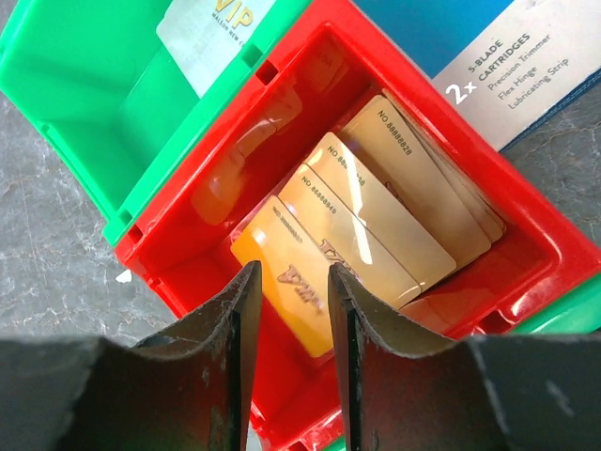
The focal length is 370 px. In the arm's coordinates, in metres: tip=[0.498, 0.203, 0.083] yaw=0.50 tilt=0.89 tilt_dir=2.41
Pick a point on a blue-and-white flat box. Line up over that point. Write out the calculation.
Blue-and-white flat box: at (507, 56)
Going straight down, the gripper lands at: (328, 255)
Offset right in the picture ~ 0.079 m
Offset up in the picture ~ 0.084 m
Picture right, in the arm's axes = (cos(yaw), sin(yaw)) = (cos(0.50), sin(0.50)) = (0.878, 0.479)
Picture up, in the arm's axes = (-sin(yaw), cos(yaw)) = (-0.479, 0.878)
Move = offset right * picture right + offset up * picture up = 0.079 * (0.878, 0.479) + 0.084 * (-0.479, 0.878) = (0.029, 0.112) m
New position = tip + move = (0.498, 0.203) + (0.029, 0.112) = (0.527, 0.315) m
Distance to move = sqrt(0.029**2 + 0.112**2) = 0.116 m
Already lined up (within 0.02 m)? 0.116 >= 0.02, so no
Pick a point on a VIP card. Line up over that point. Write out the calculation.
VIP card: at (211, 28)
Going straight down, the gripper lands at: (328, 255)
Offset right in the picture ~ -0.063 m
Offset up in the picture ~ 0.122 m
Picture right, in the arm's axes = (cos(yaw), sin(yaw)) = (cos(0.50), sin(0.50)) = (0.878, 0.479)
Picture up, in the arm's axes = (-sin(yaw), cos(yaw)) = (-0.479, 0.878)
Move = offset right * picture right + offset up * picture up = -0.063 * (0.878, 0.479) + 0.122 * (-0.479, 0.878) = (-0.114, 0.077) m
New position = tip + move = (0.498, 0.203) + (-0.114, 0.077) = (0.384, 0.280) m
Distance to move = sqrt((-0.114)**2 + 0.077**2) = 0.138 m
Already lined up (within 0.02 m)? 0.138 >= 0.02, so no
